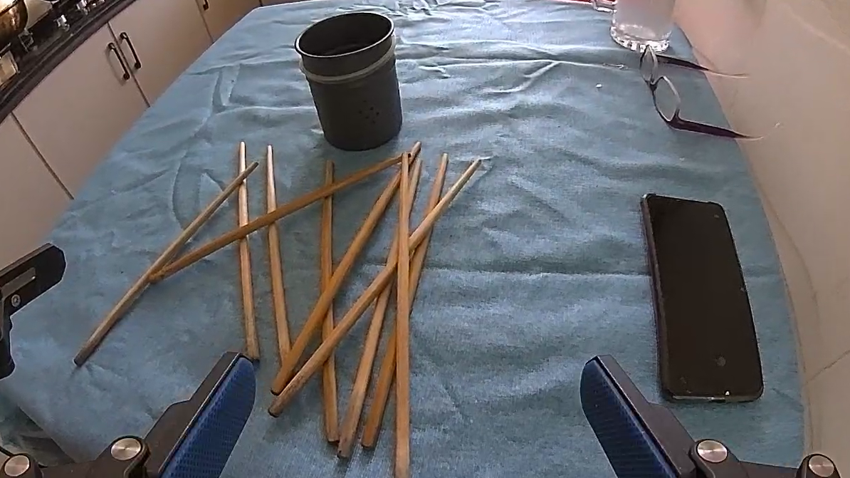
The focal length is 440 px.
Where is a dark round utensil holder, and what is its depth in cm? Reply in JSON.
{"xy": [332, 70], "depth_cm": 31.1}
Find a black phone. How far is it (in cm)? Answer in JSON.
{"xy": [704, 320], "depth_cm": 23.3}
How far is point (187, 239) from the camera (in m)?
0.331
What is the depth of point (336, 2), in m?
0.627
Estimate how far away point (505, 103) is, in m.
0.403
